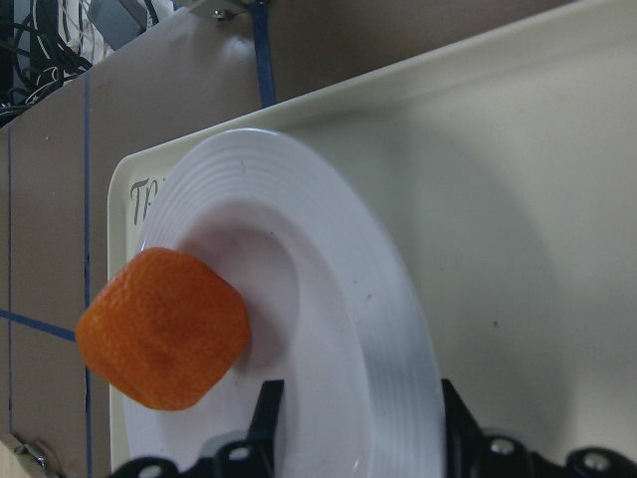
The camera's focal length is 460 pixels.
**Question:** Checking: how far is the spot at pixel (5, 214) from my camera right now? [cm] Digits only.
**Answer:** 58

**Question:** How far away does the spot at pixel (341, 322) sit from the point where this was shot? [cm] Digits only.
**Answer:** 16

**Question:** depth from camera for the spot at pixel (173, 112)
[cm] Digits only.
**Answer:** 31

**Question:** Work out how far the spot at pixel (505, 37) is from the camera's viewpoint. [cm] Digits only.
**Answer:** 15

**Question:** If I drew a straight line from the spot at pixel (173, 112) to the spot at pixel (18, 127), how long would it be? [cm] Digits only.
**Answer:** 35

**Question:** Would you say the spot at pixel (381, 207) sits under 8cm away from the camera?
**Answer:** No

